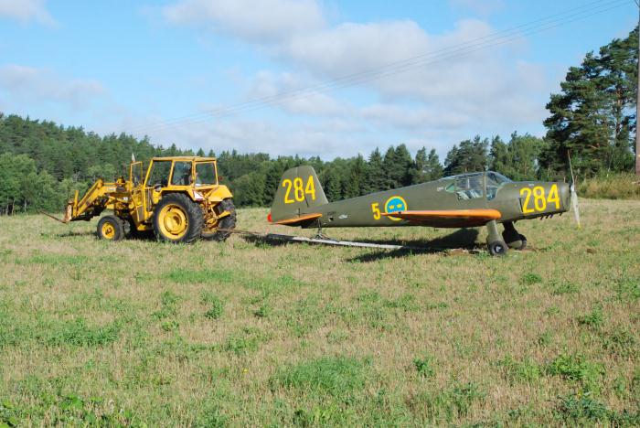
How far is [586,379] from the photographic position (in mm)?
4840

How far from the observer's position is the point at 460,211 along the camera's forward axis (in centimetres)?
1299

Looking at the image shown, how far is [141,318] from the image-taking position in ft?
24.7

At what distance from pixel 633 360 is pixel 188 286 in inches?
275

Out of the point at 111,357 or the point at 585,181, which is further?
the point at 585,181

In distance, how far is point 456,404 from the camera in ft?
14.6

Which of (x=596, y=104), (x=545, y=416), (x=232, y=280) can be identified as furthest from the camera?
(x=596, y=104)

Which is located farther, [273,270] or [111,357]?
[273,270]

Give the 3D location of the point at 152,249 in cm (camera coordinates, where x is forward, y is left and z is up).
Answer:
(1414, 436, -92)

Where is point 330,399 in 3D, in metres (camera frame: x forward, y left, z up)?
(4.63, -0.09, -1.58)

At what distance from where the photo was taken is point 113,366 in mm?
5594

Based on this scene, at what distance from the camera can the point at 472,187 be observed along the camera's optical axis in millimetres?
13312

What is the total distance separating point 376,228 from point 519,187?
22.8 feet

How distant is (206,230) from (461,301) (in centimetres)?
954

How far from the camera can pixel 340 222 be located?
49.5ft

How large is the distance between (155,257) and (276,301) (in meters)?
5.55

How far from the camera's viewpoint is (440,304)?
802cm

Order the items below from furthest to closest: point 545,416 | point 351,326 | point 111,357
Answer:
point 351,326 > point 111,357 > point 545,416

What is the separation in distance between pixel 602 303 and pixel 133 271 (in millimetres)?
8592

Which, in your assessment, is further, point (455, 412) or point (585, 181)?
point (585, 181)

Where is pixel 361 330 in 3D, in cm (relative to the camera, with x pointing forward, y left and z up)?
(682, -52, -146)

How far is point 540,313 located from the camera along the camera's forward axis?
7285mm

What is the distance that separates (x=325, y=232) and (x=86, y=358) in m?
12.4
